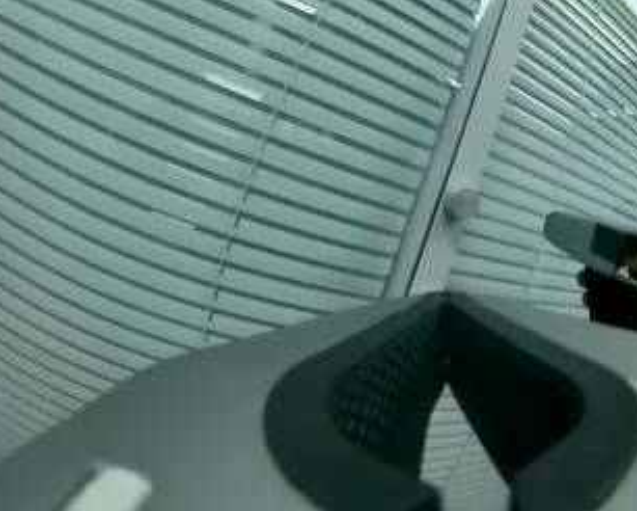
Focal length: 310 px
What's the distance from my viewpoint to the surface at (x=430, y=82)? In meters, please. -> Roughly 0.248 m.
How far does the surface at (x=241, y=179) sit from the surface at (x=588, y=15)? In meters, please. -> Roughly 0.452 m.
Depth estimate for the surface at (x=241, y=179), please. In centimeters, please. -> Roughly 27.0 cm.
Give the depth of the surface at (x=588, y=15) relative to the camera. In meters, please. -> Roughly 0.209 m.
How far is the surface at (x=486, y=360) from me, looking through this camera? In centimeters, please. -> Roughly 8.5 cm.
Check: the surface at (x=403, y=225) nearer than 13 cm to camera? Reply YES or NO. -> NO.
